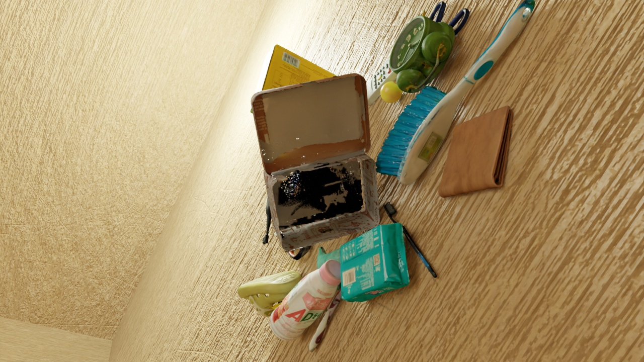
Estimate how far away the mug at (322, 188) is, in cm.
96.3
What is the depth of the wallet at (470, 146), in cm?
61.9
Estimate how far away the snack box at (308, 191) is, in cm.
102.2
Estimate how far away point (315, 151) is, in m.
0.696
